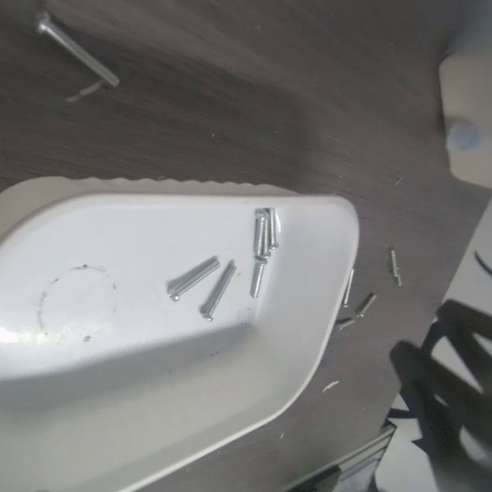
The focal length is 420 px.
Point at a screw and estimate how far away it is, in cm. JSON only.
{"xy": [216, 293], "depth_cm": 30.9}
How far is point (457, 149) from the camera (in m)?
0.441
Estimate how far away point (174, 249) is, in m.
0.267
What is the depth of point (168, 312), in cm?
28.7
